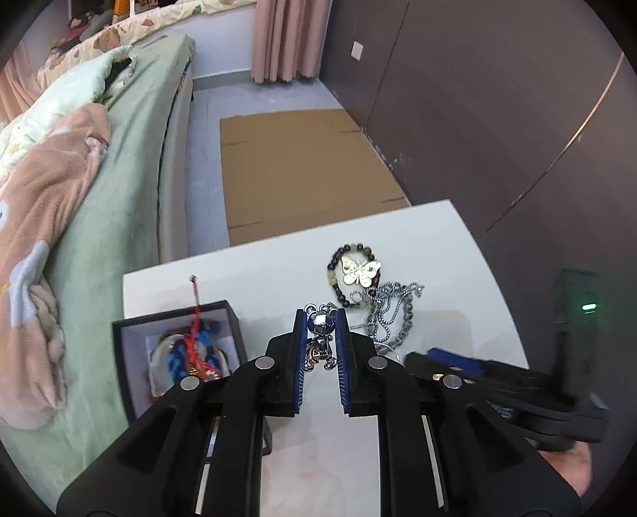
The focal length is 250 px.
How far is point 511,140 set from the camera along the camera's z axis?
0.444m

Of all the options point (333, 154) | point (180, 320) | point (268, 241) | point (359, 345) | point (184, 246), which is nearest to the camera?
point (359, 345)

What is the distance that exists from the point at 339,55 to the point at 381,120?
22.56 inches

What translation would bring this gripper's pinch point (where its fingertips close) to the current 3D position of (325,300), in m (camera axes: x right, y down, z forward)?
(0.006, 0.010, 0.109)

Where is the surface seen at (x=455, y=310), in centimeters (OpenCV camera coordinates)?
(16.1, 6.6, 25.2)

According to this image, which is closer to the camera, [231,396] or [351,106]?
[231,396]

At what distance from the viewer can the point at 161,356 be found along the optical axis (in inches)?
6.25

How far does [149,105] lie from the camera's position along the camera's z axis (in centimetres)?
39.0

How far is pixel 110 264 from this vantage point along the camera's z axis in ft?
0.721

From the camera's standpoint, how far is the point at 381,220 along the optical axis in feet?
0.965

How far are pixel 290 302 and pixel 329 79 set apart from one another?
1562 millimetres

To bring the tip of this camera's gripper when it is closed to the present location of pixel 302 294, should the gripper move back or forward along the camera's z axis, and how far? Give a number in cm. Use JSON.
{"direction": "forward", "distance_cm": 10.9}

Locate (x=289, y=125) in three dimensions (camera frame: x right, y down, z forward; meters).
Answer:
(-0.146, -0.639, 1.078)

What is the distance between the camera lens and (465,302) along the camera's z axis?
0.259 metres

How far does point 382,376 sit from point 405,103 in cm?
100.4

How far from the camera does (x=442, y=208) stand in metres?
0.320

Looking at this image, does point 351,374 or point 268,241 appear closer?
point 351,374

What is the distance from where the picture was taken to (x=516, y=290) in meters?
0.537

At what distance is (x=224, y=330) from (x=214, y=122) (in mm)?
1207

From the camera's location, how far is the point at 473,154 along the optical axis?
58.6 centimetres

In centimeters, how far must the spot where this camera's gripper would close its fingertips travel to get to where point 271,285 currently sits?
11.8

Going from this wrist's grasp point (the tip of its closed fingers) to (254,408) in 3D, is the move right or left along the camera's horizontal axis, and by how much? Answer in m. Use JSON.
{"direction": "left", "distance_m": 0.017}

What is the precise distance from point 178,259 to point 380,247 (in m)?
0.437

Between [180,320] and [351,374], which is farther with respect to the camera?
[180,320]

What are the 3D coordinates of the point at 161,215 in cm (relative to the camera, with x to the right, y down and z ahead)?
(-34.3, -8.7, 45.0)

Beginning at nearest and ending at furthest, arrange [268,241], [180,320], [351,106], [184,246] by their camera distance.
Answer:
[180,320], [268,241], [184,246], [351,106]

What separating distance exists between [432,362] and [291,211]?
2.434ft
